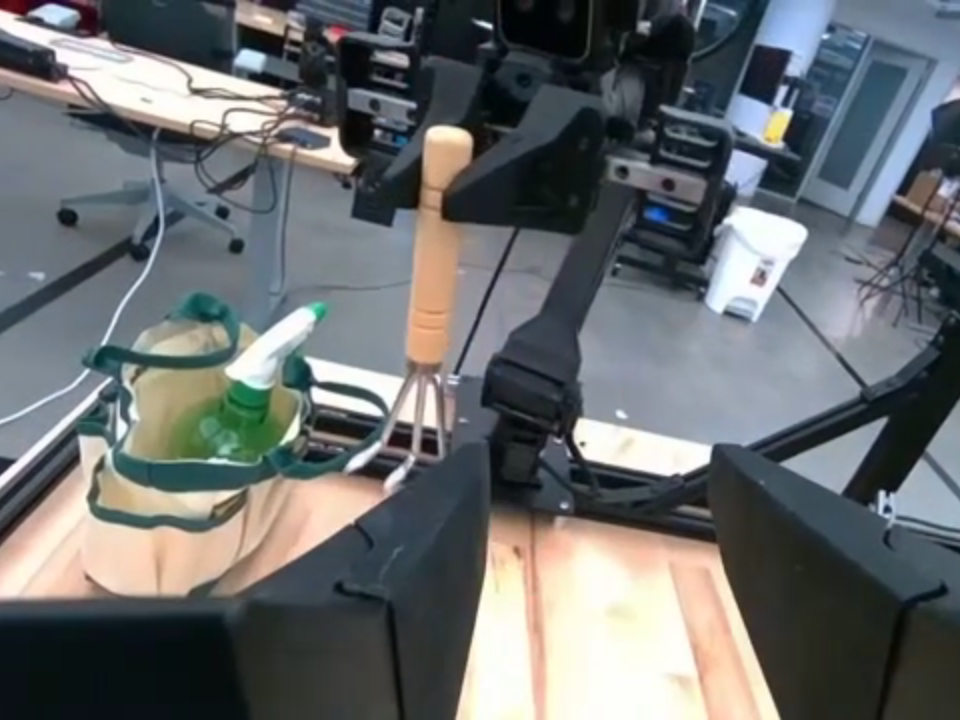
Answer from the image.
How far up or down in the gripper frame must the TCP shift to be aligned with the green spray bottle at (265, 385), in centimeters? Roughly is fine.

Down: 12 centimeters.

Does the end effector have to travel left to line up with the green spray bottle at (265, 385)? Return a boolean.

True

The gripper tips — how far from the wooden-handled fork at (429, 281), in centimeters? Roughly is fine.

16 centimeters.

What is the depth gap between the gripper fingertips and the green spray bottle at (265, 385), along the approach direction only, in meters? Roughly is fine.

0.35 meters.

